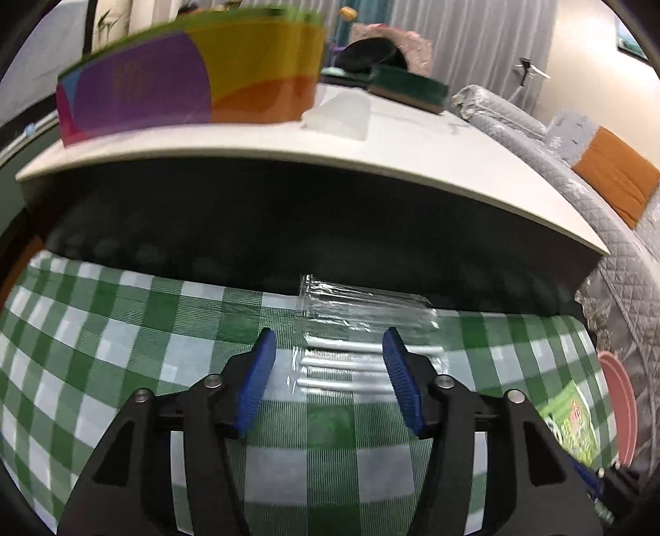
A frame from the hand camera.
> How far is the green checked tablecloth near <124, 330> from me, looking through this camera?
From the viewpoint of this photo, the green checked tablecloth near <124, 330> is 12.5 cm away.
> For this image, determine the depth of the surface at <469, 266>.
Measured from the camera, the surface at <469, 266> is 14.4 cm away.
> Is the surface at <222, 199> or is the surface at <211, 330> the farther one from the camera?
Checking the surface at <222, 199> against the surface at <211, 330>, the farther from the camera turns out to be the surface at <211, 330>.
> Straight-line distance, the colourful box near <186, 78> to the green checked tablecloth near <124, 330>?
The distance separating the colourful box near <186, 78> and the green checked tablecloth near <124, 330> is roughly 16.2 cm.
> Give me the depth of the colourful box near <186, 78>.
Seen from the camera, the colourful box near <186, 78> lies at a depth of 9.6 cm.
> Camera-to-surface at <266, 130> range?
In camera coordinates, the surface at <266, 130> has a depth of 11.4 cm.
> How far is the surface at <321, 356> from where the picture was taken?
Along the camera's viewing axis, the surface at <321, 356> is 14.3 cm out.
